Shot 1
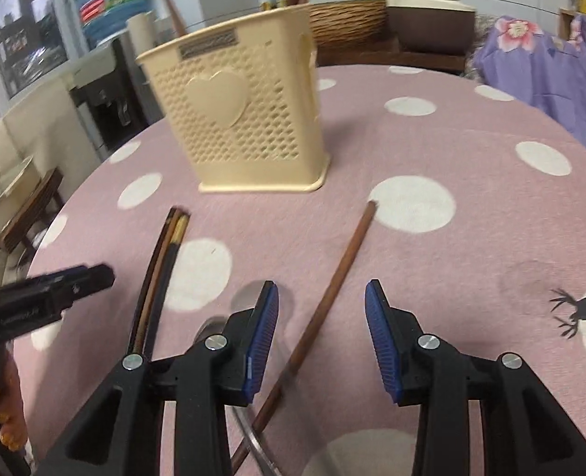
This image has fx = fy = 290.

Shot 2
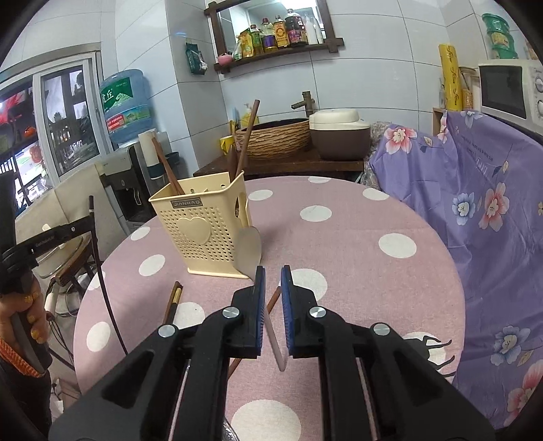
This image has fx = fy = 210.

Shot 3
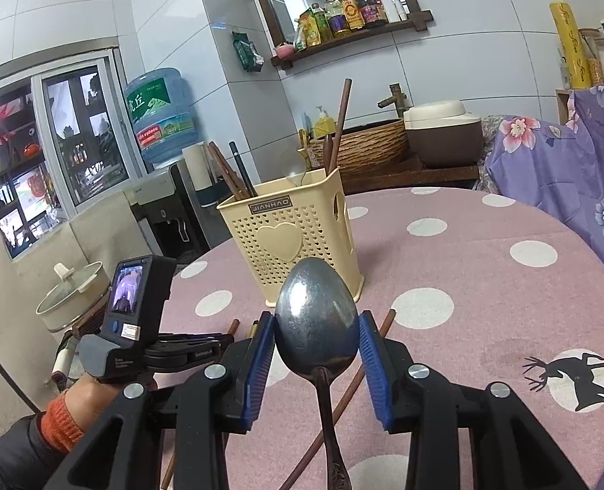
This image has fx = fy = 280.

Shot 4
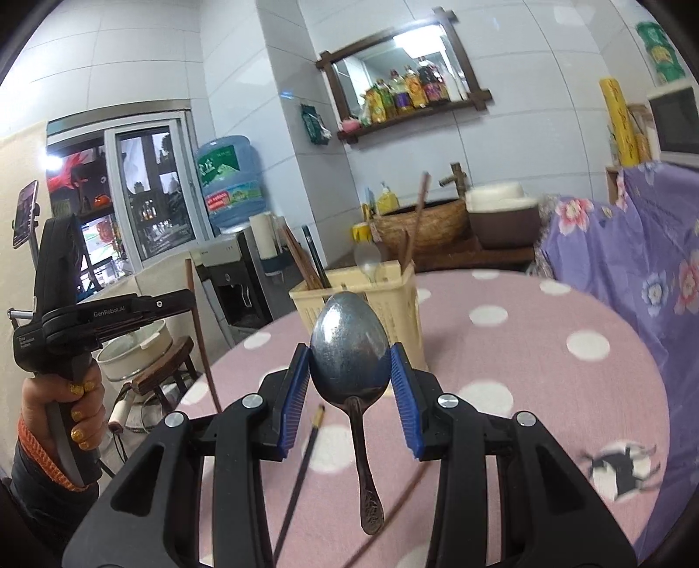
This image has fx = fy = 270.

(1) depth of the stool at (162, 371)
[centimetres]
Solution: The camera is 52.7 cm from the stool at (162, 371).
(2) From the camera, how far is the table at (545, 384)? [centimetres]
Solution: The table at (545, 384) sits about 24.2 cm away.
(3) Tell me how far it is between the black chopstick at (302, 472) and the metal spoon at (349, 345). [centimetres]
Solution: Somewhere around 22.2 cm.
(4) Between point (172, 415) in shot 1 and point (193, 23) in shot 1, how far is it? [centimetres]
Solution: The distance is about 107.7 cm.
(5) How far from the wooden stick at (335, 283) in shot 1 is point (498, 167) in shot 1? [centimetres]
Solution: About 20.1 cm apart.
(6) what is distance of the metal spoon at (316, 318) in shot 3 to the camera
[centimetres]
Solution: That's 11.0 cm.
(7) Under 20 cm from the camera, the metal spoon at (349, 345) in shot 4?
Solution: yes
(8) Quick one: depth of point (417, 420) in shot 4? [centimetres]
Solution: Depth: 7.0 cm.
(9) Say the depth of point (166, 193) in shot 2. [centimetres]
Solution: Looks like 31.3 cm.
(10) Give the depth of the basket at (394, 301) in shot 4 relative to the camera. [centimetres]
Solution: Close to 26.8 cm.
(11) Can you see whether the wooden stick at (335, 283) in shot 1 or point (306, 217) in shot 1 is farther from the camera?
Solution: That's point (306, 217) in shot 1.
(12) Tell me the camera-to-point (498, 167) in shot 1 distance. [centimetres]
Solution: It's about 22.1 cm away.
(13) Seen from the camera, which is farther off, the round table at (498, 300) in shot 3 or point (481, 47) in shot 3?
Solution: Point (481, 47) in shot 3 is the more distant one.
